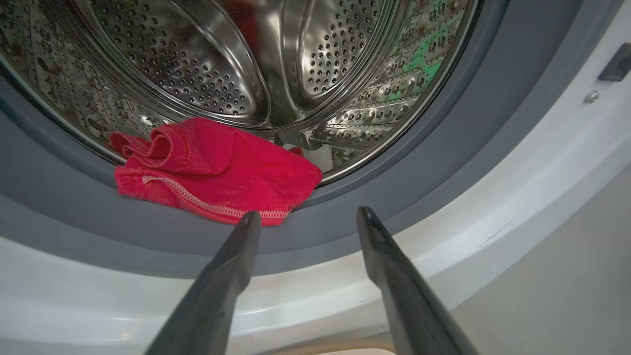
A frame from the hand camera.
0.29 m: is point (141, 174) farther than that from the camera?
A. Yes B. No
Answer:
B. No
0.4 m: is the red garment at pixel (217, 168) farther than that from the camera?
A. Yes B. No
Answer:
B. No
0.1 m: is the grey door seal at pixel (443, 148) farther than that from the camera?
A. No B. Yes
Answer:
B. Yes
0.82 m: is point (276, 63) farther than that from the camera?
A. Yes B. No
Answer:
B. No
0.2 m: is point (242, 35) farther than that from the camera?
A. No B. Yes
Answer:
B. Yes
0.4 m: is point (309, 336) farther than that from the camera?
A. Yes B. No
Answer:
B. No
